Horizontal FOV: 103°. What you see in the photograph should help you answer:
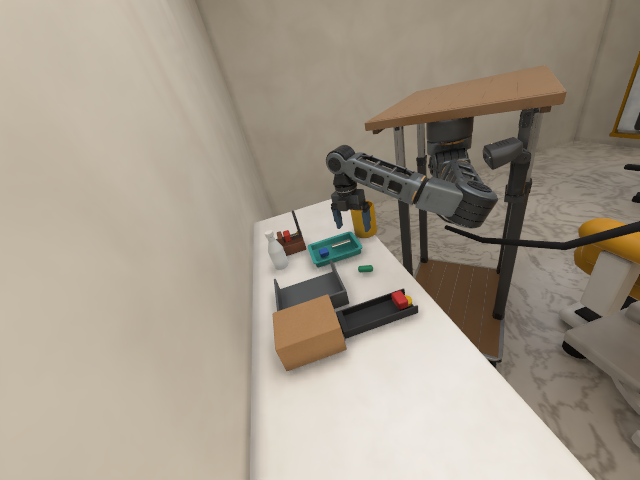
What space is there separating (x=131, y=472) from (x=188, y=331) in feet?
0.638

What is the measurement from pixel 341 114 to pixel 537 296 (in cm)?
244.1

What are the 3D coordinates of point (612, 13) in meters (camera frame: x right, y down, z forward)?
(3.372, -2.611, 2.920)

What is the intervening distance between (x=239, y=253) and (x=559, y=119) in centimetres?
471.4

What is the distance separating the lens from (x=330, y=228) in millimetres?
1188

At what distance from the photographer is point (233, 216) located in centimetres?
100.6

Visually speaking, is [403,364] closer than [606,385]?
Yes

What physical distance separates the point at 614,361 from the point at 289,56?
317.8 centimetres

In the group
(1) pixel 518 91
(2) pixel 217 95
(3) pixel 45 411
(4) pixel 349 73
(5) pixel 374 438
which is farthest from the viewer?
(4) pixel 349 73

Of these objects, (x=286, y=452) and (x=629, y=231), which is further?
(x=629, y=231)

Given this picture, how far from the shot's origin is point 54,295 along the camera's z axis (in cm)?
22.6

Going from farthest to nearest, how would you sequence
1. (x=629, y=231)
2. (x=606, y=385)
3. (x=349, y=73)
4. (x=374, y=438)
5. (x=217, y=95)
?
(x=349, y=73) > (x=217, y=95) > (x=606, y=385) > (x=629, y=231) > (x=374, y=438)

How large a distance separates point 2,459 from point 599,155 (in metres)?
4.860

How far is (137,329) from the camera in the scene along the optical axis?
310 millimetres

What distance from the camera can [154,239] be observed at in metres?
0.409

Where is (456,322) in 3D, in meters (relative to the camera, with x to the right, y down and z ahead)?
(0.824, 0.498, 1.529)

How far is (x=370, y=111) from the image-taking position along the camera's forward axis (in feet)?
9.472

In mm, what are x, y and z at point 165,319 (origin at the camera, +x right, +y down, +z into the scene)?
(-226, 116, 371)

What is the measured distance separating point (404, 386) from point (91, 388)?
523 millimetres

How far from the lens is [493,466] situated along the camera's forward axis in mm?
406

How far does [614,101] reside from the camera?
3135mm

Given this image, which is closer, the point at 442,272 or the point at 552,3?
the point at 442,272

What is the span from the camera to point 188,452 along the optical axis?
329 mm
